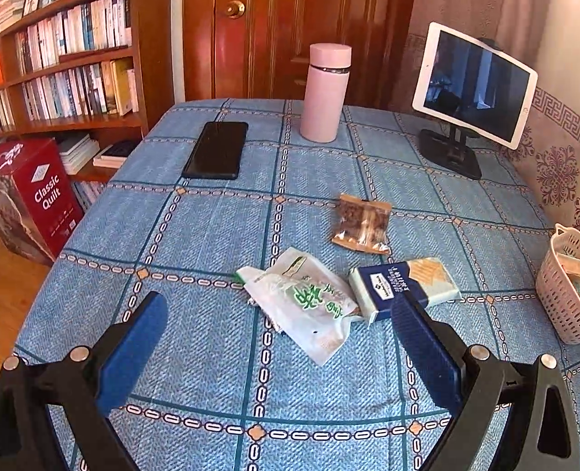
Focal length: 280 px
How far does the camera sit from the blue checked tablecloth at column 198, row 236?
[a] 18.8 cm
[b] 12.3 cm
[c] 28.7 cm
[c] 28.7 cm
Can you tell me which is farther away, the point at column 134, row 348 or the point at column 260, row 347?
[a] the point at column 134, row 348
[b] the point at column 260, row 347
[b] the point at column 260, row 347
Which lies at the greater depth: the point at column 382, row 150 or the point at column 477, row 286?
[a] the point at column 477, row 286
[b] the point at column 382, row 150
[b] the point at column 382, row 150
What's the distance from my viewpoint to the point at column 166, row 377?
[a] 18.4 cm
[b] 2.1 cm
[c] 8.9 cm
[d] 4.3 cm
[a] 18.4 cm
